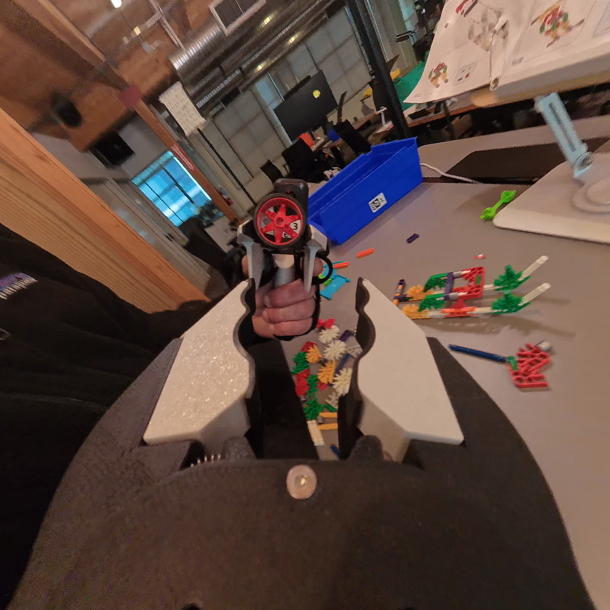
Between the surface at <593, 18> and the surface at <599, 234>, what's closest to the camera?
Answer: The surface at <593, 18>
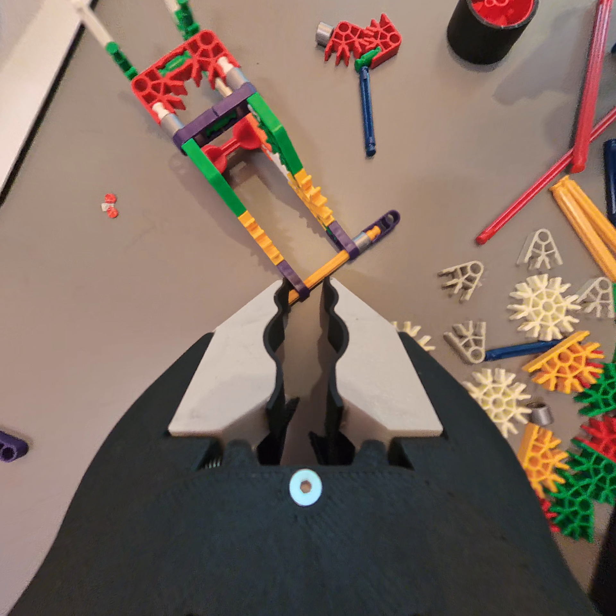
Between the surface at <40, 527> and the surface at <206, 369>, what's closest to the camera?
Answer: The surface at <206, 369>
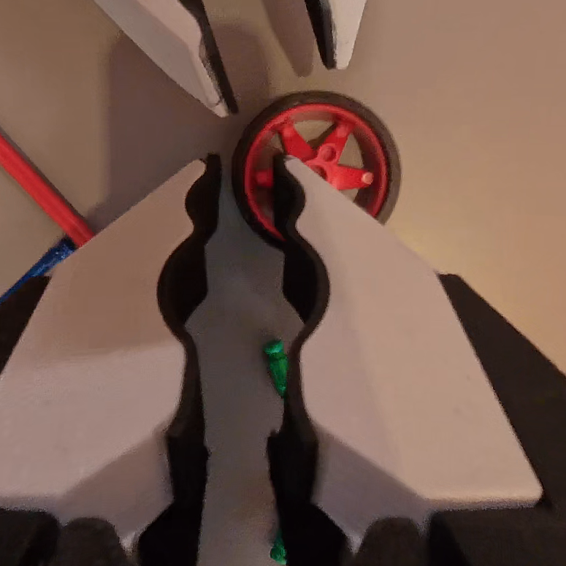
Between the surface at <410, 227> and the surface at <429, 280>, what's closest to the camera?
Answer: The surface at <429, 280>
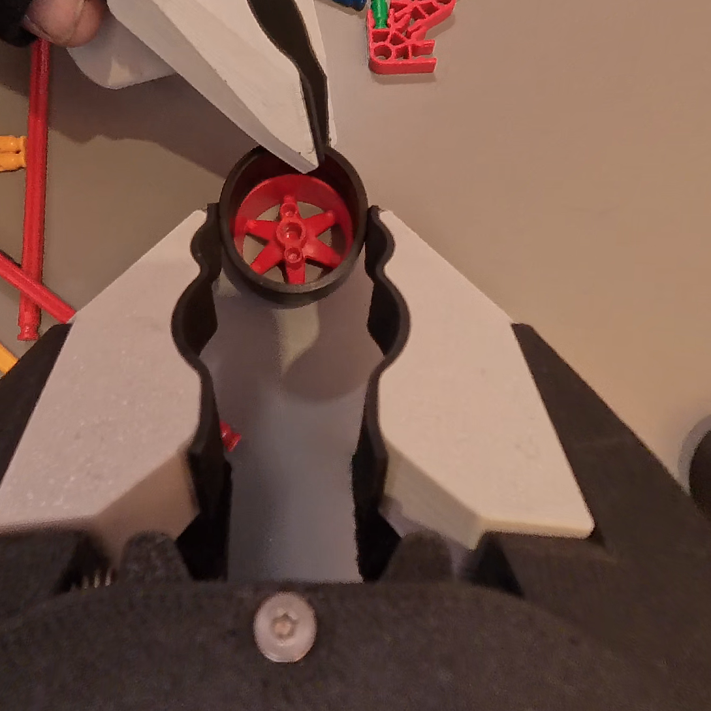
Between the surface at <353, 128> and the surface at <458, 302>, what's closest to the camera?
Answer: The surface at <458, 302>
